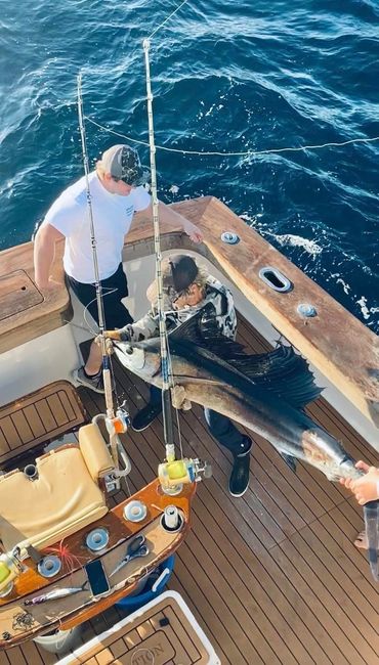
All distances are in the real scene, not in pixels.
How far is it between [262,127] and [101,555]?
26.8 ft

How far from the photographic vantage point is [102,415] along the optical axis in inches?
139

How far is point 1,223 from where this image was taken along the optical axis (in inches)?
313

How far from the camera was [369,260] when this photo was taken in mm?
7348

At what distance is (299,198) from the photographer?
8281mm

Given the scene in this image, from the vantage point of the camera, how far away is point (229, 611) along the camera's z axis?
3.67 meters

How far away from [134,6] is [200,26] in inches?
69.6

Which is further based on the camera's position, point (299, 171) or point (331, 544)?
point (299, 171)

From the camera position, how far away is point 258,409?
344cm

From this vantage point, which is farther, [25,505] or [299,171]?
[299,171]

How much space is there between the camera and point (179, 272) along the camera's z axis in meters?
3.15

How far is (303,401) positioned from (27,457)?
2.09 metres

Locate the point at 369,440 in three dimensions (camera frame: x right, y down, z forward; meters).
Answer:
(1.48, 0.89, 4.49)

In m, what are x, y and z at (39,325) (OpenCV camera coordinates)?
(-1.09, -0.05, 3.97)

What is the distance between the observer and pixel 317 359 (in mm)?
3824

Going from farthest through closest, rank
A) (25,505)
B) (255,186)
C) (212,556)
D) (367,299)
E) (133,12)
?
(133,12), (255,186), (367,299), (212,556), (25,505)

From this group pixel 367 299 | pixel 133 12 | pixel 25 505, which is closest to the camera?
pixel 25 505

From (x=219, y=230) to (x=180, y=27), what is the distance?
9.34 m

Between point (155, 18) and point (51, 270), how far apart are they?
10.2 m

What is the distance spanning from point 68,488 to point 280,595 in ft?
5.51

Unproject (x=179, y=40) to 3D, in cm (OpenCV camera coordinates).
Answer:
(-21, -619, 1155)

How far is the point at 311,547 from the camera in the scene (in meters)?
3.98

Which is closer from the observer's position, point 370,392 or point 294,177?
point 370,392
